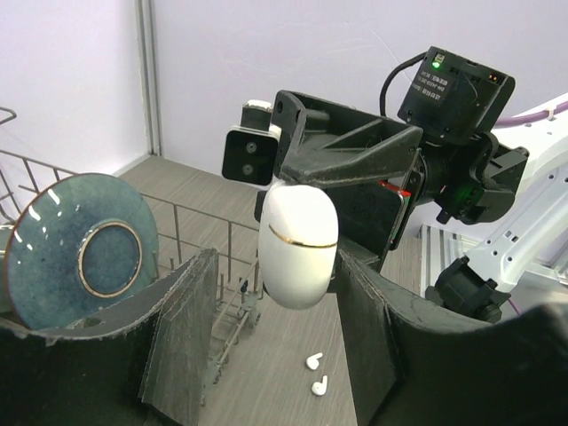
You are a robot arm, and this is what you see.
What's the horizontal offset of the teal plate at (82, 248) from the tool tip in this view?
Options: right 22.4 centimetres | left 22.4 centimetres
left 22.4 centimetres

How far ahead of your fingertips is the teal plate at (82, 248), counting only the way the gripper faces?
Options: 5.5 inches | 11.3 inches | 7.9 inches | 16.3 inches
5.5 inches

